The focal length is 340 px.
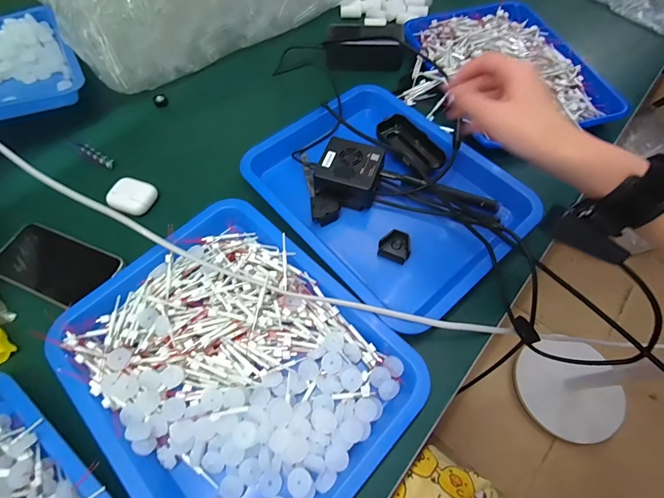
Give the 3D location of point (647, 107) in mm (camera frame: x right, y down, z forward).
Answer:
(1040, -466, 1127)

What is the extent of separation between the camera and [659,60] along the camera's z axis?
621 mm

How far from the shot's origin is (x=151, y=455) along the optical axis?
0.32 metres

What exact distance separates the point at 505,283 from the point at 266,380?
11.34 inches

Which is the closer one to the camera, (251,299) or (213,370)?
(213,370)

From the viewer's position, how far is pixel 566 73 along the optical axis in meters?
0.55

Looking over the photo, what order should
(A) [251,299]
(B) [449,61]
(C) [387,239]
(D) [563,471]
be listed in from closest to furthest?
1. (A) [251,299]
2. (C) [387,239]
3. (B) [449,61]
4. (D) [563,471]

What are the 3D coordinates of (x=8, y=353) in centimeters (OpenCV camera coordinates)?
(-35.2, 11.4, 37.1)

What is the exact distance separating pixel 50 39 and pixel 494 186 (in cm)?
82.2

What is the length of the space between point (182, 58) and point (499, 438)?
1246 mm

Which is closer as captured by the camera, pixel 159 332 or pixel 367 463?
pixel 367 463

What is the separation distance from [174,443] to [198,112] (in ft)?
1.67

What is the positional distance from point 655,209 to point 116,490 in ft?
1.62

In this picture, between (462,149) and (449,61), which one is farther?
(449,61)

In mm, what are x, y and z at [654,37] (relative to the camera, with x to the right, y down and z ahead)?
(613, -403, 649)

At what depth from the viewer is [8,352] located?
37.1 centimetres

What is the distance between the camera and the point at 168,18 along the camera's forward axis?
1.781 ft

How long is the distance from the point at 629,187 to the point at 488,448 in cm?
101.2

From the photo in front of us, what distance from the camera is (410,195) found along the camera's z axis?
46.5 centimetres

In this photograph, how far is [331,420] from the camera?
1.058ft

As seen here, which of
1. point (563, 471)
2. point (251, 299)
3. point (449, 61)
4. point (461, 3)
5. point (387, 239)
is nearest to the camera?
point (251, 299)

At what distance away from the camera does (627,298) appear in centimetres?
117.7

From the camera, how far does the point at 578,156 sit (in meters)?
0.28
